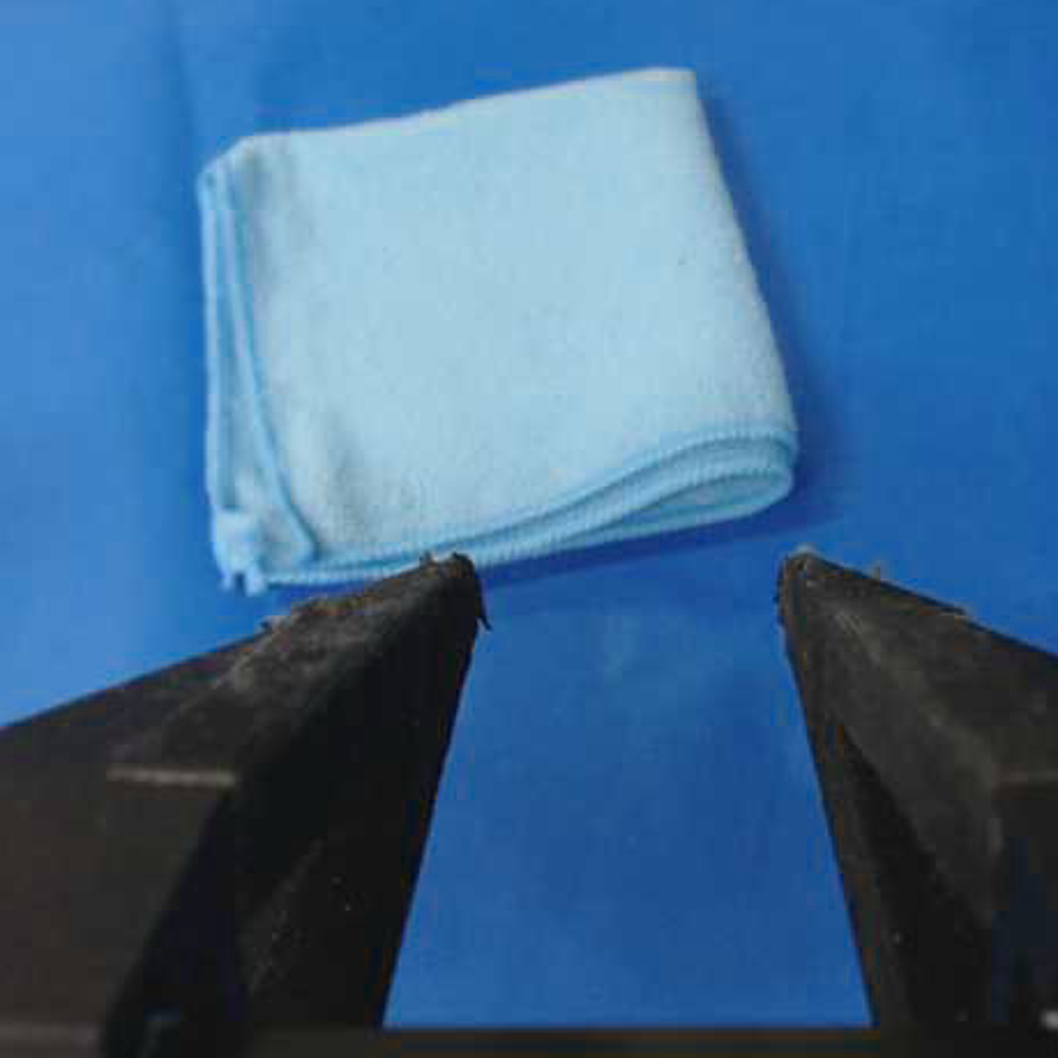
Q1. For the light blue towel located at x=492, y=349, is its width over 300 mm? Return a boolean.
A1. false

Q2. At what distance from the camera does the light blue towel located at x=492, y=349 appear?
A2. 15.3 in

